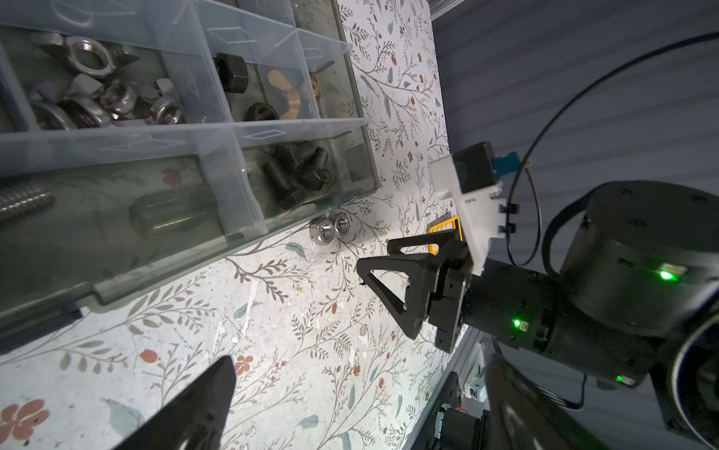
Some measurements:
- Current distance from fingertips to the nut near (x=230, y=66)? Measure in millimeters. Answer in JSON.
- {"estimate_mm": 201}
